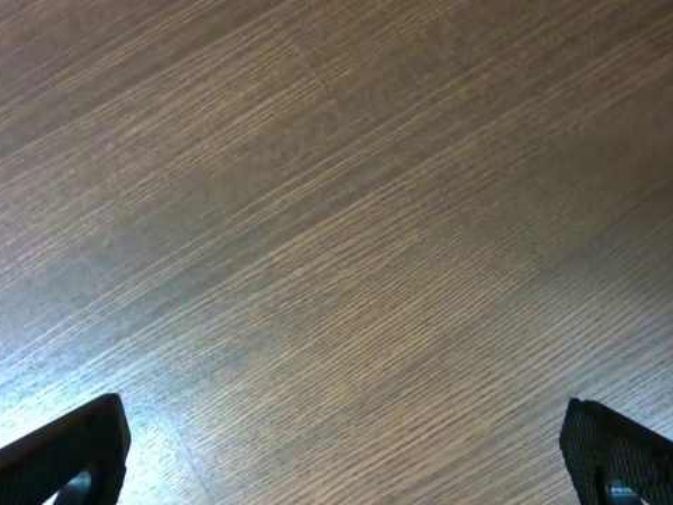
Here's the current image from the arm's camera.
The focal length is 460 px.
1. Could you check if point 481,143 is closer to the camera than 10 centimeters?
no
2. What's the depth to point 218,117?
About 25.4 centimeters from the camera.
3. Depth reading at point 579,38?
The depth is 24.0 centimeters.
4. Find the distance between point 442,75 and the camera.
About 24.5 centimeters.
